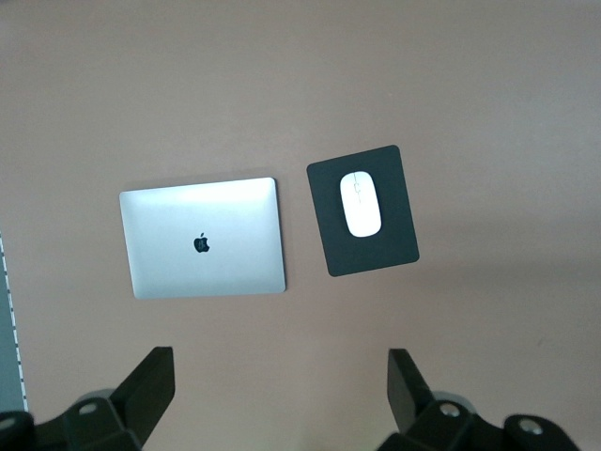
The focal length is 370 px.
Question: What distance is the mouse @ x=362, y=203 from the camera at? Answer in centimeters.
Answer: Approximately 62.0 centimeters.

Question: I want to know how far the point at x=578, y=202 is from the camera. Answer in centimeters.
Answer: Approximately 60.2 centimeters.

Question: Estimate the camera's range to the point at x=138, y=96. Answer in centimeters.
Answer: It's about 67.1 centimeters away.

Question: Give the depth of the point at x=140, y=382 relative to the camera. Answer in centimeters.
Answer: Estimated at 12.1 centimeters.

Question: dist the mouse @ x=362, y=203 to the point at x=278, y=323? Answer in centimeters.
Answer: About 27.7 centimeters apart.

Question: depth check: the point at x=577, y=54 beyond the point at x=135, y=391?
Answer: yes

